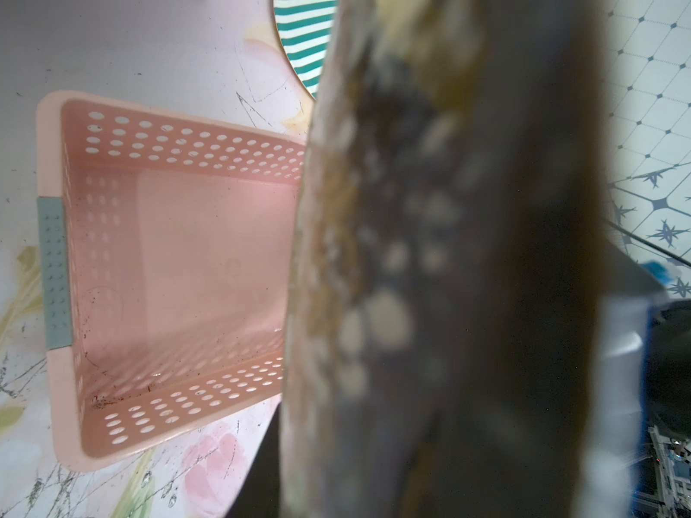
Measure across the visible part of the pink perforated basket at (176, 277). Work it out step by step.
Physical size ≈ 21.0 cm
Edges: (170, 113), (170, 437)
Apparent size = 437 - 113 = 324 px
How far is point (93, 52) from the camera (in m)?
0.26
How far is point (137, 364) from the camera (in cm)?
24.4
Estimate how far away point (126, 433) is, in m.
0.18
